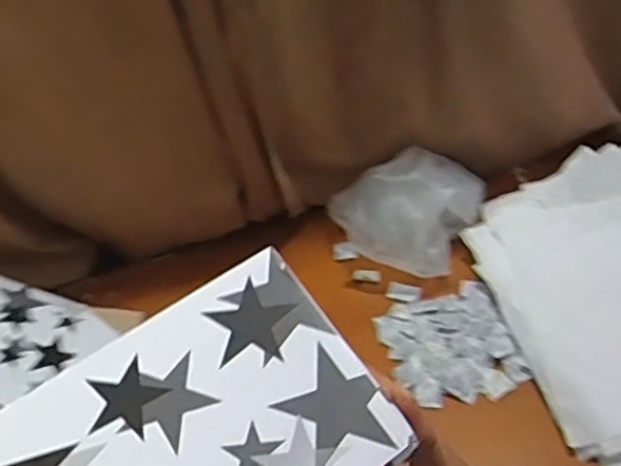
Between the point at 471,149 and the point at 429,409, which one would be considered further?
the point at 471,149

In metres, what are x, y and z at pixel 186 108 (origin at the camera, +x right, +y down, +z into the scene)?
(-0.153, -0.154, 0.828)

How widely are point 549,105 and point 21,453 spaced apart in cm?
84.0

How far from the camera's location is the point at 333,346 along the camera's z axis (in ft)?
1.227

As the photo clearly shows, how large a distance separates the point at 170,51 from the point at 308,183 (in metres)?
0.318

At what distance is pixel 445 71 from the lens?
2.978 feet

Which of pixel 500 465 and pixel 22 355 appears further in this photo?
pixel 22 355

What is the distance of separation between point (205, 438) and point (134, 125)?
1.885ft

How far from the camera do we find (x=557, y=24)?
2.796 ft

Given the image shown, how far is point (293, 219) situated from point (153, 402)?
0.670m

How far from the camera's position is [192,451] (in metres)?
0.352

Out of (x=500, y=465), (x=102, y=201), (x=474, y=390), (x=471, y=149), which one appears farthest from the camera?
(x=471, y=149)

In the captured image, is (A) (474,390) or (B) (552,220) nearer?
(A) (474,390)

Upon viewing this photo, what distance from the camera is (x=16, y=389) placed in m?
0.806

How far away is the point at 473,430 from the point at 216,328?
446 millimetres

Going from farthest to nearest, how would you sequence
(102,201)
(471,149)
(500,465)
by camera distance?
(471,149)
(102,201)
(500,465)

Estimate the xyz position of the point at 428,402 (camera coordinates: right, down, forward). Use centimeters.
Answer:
(13.8, 19.7, 76.7)

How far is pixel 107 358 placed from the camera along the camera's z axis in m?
0.380

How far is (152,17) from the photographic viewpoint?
0.717 metres

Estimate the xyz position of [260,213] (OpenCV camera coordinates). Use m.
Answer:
(-0.074, -0.029, 1.003)

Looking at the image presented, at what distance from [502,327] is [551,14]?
0.404 meters

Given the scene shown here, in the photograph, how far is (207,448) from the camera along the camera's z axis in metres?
0.352

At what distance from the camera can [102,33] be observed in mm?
725
